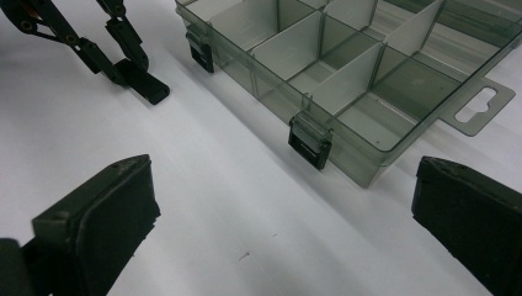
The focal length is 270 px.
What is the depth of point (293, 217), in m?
0.15
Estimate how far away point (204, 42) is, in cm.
19.4
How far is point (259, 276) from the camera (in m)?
0.13
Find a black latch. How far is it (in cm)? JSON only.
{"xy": [310, 136], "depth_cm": 14.1}
